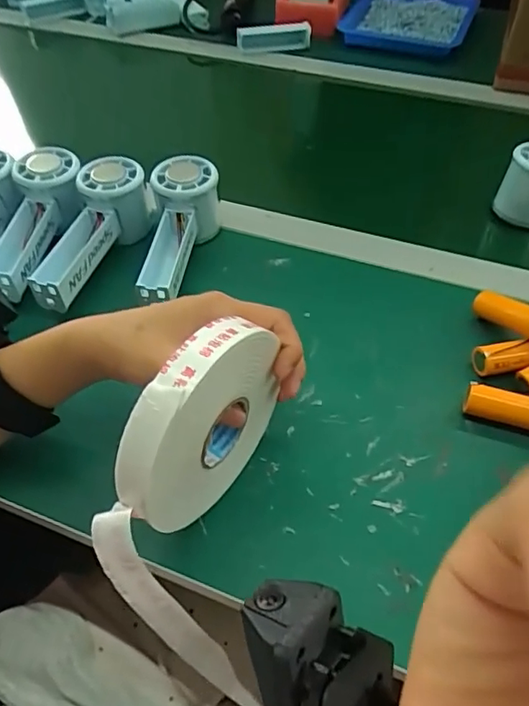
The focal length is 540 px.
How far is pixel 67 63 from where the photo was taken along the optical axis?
1004 mm

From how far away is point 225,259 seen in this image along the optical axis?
48.8 cm

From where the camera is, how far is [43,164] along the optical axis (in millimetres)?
489

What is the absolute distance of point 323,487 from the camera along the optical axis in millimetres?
341

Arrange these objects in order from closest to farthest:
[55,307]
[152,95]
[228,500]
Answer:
[228,500] < [55,307] < [152,95]

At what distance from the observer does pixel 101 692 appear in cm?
40.2

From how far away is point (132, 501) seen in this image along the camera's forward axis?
252mm

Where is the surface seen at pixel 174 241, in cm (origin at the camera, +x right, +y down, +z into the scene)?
(-7.9, -9.8, 46.9)

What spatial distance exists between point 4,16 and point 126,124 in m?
0.25

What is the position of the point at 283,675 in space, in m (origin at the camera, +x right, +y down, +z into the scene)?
(0.006, 0.102, 0.171)

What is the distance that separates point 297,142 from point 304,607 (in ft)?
2.79

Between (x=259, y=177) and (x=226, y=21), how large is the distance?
30.4 centimetres

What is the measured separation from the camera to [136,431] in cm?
23.9

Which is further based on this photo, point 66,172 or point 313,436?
point 66,172

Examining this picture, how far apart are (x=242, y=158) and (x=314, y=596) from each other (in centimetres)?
90.1

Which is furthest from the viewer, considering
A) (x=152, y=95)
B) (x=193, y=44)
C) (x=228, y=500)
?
(x=152, y=95)

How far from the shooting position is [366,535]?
322mm

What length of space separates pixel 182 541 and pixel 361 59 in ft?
2.21

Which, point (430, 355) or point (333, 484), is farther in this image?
point (430, 355)

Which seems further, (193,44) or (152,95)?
(152,95)

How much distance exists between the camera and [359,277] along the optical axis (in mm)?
480

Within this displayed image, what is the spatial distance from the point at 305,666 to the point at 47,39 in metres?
1.17

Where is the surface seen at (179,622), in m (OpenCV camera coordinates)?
(-0.046, 0.145, 0.290)
